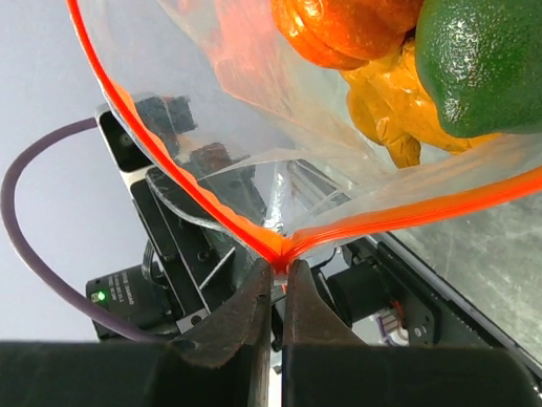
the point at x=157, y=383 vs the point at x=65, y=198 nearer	the point at x=157, y=383
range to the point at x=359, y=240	21.2 in
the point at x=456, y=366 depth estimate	1.2 in
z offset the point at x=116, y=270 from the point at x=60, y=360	25.7 in
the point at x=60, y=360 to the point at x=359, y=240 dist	20.6 in
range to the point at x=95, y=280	12.0 in
